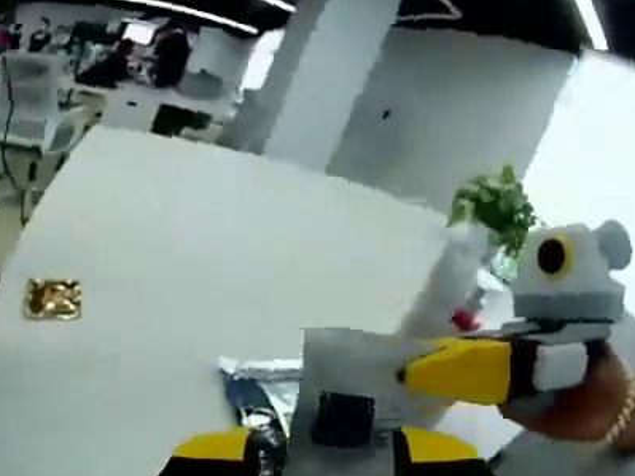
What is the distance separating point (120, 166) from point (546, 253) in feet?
2.493

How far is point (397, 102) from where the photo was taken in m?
3.629

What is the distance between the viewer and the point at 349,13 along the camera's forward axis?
271.0 cm

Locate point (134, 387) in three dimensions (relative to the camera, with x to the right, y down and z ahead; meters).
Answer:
(-0.148, 0.114, 0.220)

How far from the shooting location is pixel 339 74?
2.990m

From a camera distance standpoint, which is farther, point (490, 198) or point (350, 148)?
point (350, 148)

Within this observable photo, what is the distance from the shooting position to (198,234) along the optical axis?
0.498 m

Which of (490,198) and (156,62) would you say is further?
(156,62)

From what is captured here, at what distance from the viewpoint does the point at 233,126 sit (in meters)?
2.257

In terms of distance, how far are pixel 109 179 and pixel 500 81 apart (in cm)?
332.6

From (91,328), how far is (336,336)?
25.3 cm

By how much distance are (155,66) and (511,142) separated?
3984mm

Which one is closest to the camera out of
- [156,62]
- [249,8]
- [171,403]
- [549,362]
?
[549,362]

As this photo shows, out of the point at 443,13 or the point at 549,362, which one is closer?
the point at 549,362

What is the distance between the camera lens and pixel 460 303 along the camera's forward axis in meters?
0.264

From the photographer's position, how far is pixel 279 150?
3.096m

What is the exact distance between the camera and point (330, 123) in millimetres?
3213

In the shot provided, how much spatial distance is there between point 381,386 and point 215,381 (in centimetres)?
19.2

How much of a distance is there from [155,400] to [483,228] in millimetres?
1242

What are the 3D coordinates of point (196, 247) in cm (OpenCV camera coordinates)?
(-17.2, 1.1, 45.9)

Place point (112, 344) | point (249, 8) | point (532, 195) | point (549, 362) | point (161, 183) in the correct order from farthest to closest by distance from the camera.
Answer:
point (249, 8), point (532, 195), point (161, 183), point (112, 344), point (549, 362)

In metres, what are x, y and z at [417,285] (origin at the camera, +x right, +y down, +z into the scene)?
(0.209, 0.097, 0.676)

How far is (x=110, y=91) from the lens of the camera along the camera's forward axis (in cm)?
186.2
